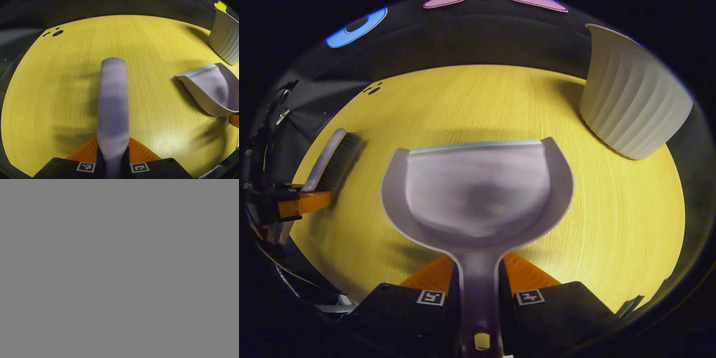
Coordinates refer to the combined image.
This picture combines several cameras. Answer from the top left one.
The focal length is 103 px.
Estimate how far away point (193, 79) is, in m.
0.198
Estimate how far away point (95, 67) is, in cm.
23.9
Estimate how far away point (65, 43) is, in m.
0.300
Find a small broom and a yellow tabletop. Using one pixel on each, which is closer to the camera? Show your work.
Small broom: at (113, 101), depth ≈ 11.8 cm
Yellow tabletop: at (57, 95), depth ≈ 21.9 cm
Compare the depths: 11.8 < 21.9
Answer: small broom
